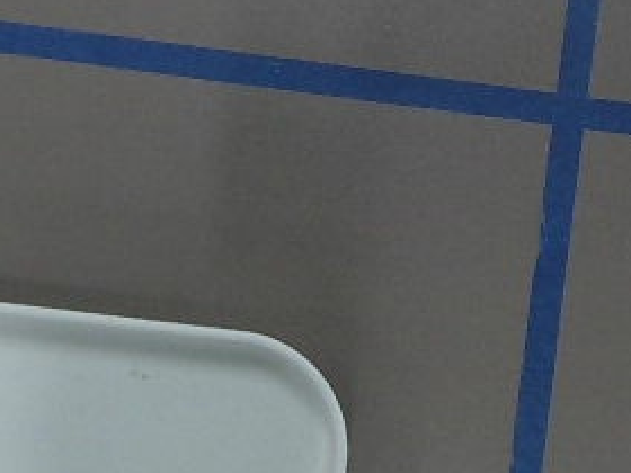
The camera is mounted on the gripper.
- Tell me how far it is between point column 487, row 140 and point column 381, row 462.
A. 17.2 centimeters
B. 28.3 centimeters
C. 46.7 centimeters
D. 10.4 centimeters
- D
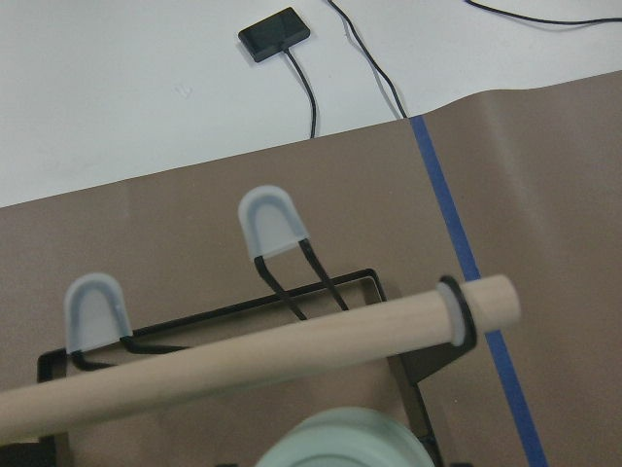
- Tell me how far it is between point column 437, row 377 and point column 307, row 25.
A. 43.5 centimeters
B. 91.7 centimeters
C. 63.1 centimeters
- A
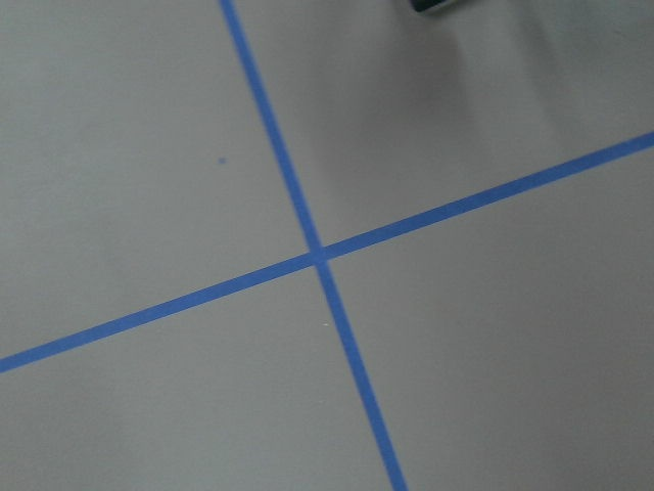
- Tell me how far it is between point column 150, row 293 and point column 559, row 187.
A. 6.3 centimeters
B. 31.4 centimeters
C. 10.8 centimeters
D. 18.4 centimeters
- B
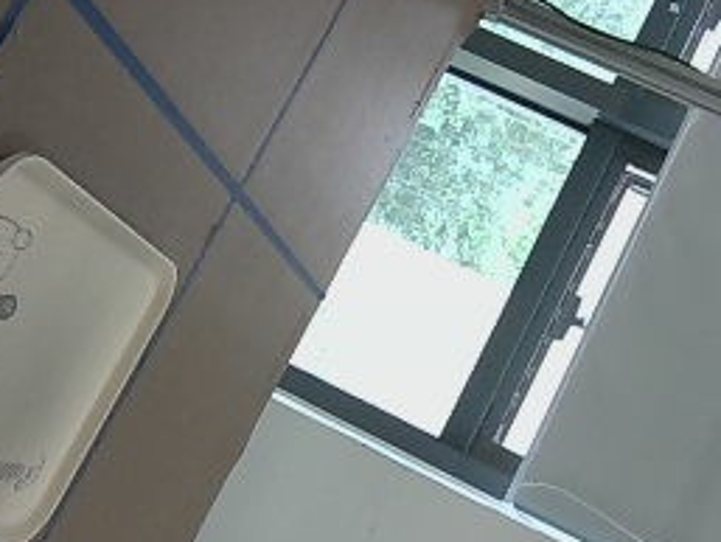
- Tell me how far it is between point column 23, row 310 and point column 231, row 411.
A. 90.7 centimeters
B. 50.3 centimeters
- B
